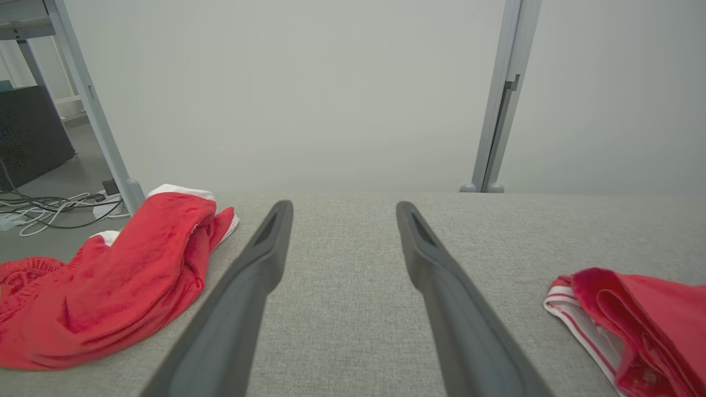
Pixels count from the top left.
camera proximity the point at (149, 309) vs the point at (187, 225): The point at (149, 309)
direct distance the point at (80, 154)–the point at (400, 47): 2147 millimetres
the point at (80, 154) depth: 1655 millimetres
